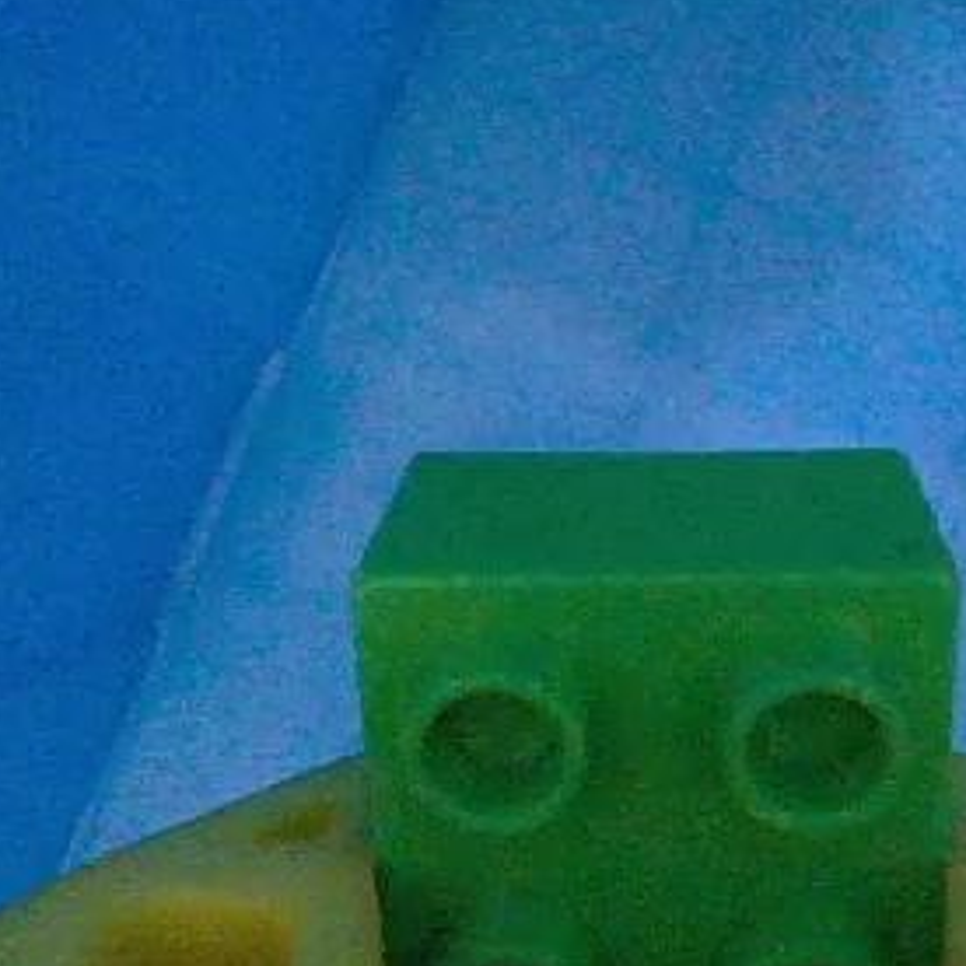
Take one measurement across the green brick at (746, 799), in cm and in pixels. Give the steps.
Real size ~ 3.1 cm
Edge pixels: (377, 803), (951, 797)
Apparent size = sqrt((951 - 377)**2 + (803 - 797)**2) = 574 px
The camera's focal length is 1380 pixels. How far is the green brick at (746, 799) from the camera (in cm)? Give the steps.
Depth = focal length * real size / apparent size = 1380 * 3.1 / 574 = 7.5 cm
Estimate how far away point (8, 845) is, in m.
0.139
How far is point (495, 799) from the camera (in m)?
0.071
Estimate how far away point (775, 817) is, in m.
0.069
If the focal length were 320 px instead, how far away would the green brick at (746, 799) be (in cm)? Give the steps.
Depth = focal length * real size / apparent size = 320 * 3.1 / 574 = 1.7 cm
